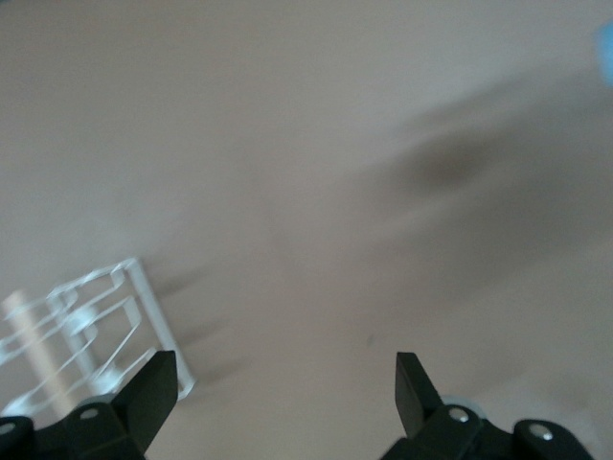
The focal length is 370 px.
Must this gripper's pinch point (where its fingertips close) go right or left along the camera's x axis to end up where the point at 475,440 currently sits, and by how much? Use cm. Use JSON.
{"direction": "right", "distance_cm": 5.4}

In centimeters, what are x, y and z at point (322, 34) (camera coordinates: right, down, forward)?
(2.0, -30.8, 56.8)

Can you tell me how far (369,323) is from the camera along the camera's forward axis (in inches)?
24.23

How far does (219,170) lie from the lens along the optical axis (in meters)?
0.571

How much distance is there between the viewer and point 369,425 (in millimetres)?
631

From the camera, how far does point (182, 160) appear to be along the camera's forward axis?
0.564 metres

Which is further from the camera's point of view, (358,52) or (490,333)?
(490,333)

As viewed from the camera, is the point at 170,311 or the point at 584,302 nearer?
the point at 170,311

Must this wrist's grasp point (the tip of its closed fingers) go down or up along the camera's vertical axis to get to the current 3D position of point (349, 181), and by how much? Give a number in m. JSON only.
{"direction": "up", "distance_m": 0.146}

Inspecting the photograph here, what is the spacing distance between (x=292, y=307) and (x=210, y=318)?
132 mm

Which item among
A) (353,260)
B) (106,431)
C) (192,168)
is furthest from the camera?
(353,260)

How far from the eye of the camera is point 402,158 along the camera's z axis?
597mm

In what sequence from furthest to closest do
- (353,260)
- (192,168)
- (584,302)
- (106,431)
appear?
(584,302), (353,260), (192,168), (106,431)

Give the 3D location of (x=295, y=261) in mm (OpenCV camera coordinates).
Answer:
(-22, 43, 595)

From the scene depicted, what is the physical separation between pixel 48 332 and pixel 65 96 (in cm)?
35.7

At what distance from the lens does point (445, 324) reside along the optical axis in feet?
2.062

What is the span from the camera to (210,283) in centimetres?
58.5

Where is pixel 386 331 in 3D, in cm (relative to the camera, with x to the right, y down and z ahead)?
(12.9, 16.2, 62.0)

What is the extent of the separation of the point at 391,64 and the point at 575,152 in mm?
349

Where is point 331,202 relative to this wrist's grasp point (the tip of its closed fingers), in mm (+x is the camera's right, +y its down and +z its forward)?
(46, -112, 428)

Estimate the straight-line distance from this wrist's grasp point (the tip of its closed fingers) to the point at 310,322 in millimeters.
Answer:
449

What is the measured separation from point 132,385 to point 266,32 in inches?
22.30

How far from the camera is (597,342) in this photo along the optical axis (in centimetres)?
65.9

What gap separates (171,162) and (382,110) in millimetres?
337

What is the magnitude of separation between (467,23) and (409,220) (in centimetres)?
32.8

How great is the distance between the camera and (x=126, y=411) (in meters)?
0.114
